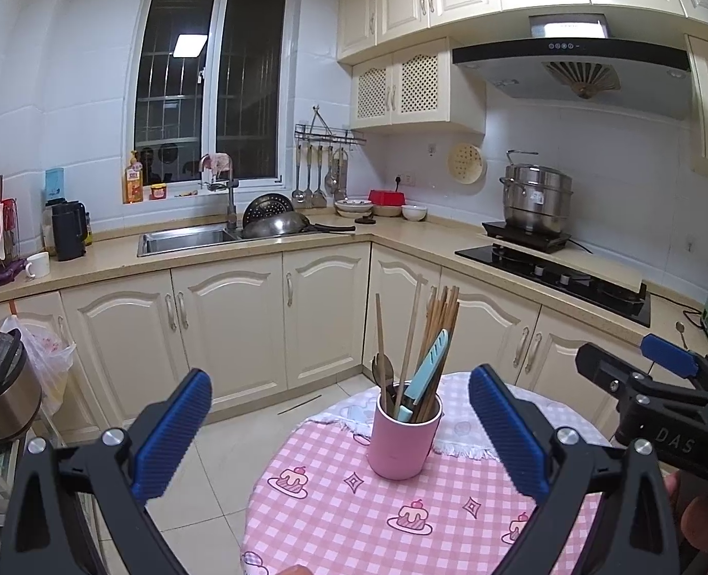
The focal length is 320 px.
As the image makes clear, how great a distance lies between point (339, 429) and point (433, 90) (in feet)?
4.632

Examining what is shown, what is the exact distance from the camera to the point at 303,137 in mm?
1610

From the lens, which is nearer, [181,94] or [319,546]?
[319,546]

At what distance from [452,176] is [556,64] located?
898 mm

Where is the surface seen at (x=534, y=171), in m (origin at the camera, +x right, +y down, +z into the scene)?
(0.643, -0.405, 0.929)

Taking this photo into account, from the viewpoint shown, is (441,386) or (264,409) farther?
(264,409)

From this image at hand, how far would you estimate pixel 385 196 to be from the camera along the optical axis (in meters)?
1.818

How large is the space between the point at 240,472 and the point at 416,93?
1.832 m

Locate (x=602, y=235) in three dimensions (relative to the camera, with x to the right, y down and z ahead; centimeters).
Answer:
(107.1, -21.6, 102.9)

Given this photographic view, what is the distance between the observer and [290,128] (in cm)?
157.3

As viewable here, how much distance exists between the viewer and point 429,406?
36.6cm

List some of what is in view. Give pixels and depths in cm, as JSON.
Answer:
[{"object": "pale blue-handled utensil", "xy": [426, 371], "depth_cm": 36.0}, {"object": "metal spoon", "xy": [389, 369], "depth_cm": 38.1}, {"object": "pink cylindrical cup", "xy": [404, 437], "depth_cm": 32.6}]

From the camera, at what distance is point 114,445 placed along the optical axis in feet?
0.196

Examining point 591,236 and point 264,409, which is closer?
point 591,236

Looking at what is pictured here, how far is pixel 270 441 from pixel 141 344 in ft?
2.158

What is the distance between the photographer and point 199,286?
1.001 meters

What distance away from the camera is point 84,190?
1.000 m

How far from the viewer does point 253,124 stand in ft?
4.954
